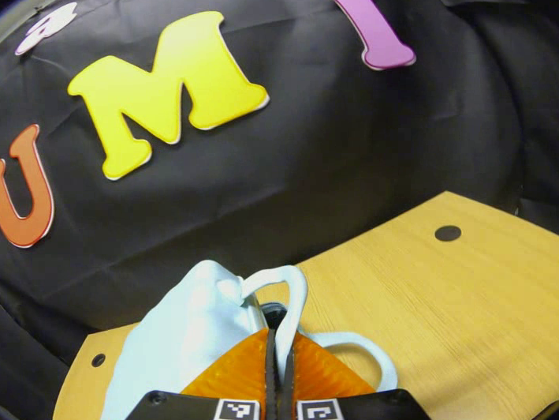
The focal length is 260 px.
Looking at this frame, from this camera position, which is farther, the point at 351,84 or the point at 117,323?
the point at 117,323

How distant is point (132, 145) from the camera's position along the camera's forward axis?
0.37 meters

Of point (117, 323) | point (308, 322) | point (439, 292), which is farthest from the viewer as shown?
point (117, 323)

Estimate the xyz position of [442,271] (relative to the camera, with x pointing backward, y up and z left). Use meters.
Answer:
(-0.313, -0.104, -0.251)

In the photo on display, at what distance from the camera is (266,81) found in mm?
377

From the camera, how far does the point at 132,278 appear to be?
0.45 meters

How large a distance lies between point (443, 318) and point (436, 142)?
406 mm

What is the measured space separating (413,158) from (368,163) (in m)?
0.11

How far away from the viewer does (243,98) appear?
380 millimetres

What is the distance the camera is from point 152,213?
1.363ft

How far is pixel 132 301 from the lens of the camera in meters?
0.46

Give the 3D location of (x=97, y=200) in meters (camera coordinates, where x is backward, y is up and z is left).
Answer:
(-0.391, 0.027, 0.353)

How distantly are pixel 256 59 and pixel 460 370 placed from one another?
1.911 ft

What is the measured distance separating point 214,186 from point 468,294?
1.457 ft

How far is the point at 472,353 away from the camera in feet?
0.57

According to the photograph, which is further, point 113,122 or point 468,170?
point 468,170

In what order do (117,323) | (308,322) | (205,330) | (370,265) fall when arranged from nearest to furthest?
(205,330) → (308,322) → (370,265) → (117,323)

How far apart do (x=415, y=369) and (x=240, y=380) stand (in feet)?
0.78

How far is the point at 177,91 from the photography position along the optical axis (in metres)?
0.36

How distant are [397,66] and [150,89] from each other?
0.47m

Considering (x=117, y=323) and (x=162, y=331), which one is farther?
(x=117, y=323)

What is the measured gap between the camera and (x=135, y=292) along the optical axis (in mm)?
457

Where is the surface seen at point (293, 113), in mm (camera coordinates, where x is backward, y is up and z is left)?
(-401, 189, -24)
